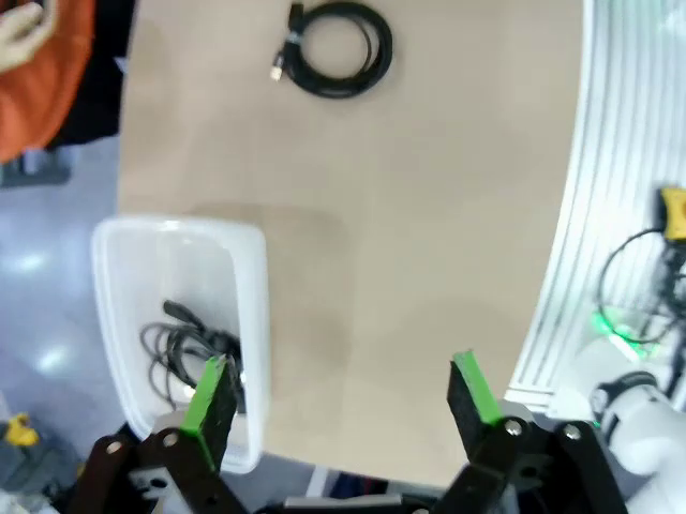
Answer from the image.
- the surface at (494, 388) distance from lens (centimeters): 48.5
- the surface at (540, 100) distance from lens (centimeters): 37.3
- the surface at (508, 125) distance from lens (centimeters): 39.0
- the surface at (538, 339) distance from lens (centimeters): 60.6
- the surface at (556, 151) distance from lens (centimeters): 38.6
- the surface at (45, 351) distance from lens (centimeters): 198.7
